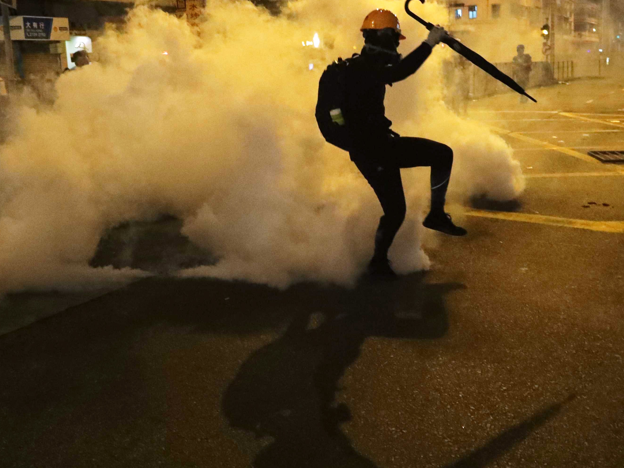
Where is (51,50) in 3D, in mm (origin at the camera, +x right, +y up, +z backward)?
(-8643, 6119, -25500)

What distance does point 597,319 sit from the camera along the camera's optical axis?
4.33 metres

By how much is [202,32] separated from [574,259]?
4363 millimetres

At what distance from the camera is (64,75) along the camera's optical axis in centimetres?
736

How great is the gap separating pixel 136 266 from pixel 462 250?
100 inches

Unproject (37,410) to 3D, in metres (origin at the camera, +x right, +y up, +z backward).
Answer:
(-1.24, -0.80, -3.53)

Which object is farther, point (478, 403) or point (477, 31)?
point (477, 31)

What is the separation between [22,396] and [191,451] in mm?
1055

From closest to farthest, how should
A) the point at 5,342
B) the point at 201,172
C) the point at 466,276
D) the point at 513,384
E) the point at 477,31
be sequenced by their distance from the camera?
the point at 513,384, the point at 5,342, the point at 466,276, the point at 201,172, the point at 477,31

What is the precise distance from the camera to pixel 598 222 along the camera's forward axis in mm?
6621

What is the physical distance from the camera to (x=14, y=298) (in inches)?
203

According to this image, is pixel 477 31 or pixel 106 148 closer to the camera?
pixel 106 148

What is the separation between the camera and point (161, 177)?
7241mm

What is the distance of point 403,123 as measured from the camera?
689cm

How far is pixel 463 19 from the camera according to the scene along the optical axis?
71.3 meters

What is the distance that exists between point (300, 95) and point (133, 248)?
6.38 ft

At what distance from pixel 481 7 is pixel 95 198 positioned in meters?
72.2

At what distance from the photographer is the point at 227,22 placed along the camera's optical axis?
7526mm

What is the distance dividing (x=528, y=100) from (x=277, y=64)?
59.8ft

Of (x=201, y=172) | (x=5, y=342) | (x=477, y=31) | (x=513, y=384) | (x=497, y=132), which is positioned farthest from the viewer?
(x=477, y=31)

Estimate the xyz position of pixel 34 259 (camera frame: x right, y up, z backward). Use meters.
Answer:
(-1.94, -0.18, -5.41)

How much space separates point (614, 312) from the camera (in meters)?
4.44

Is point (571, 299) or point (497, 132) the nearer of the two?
point (571, 299)
